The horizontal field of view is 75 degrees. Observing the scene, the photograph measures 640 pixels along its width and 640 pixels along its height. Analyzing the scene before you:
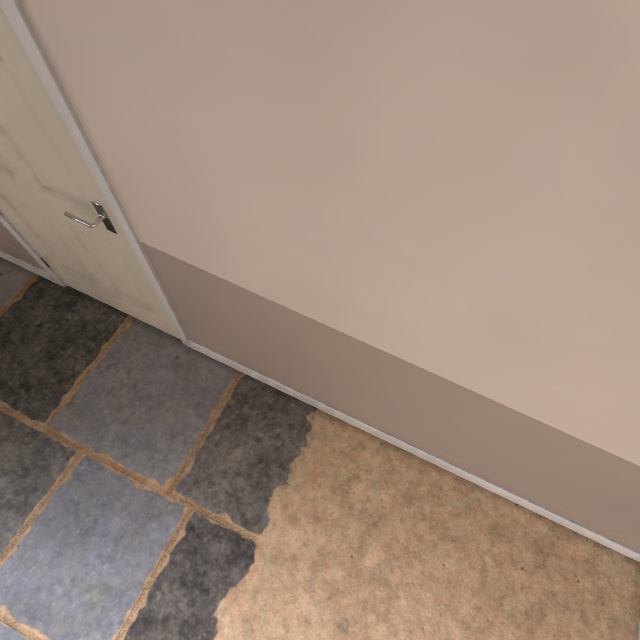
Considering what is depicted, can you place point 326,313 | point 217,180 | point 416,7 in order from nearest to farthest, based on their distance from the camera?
point 416,7 → point 217,180 → point 326,313

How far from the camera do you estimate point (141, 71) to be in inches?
32.09

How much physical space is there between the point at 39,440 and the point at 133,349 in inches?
23.96

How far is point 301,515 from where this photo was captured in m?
1.98

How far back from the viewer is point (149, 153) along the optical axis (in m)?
1.02

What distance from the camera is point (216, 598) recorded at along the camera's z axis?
5.923 ft

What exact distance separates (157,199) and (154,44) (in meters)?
0.49

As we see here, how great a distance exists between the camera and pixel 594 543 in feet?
6.66

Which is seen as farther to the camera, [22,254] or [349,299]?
[22,254]

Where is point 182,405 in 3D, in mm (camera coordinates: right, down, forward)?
(-722, 449, 2167)

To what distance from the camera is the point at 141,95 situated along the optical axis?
870mm

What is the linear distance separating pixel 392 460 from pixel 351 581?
1.890 feet

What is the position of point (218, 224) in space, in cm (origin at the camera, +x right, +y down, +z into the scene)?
(-28.4, -26.7, 115.7)

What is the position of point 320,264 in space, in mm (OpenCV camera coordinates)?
(1, -148, 1102)

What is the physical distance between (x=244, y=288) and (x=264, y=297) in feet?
0.25

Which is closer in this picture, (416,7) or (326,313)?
(416,7)

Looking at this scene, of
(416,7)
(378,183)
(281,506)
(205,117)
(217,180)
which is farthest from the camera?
(281,506)

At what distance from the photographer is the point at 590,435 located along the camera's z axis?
123.2 cm

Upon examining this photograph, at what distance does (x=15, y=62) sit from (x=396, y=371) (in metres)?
1.34

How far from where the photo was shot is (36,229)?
186.0cm

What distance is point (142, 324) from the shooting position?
2353 mm

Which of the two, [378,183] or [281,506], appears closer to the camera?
[378,183]

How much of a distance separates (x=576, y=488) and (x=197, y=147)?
179.3cm
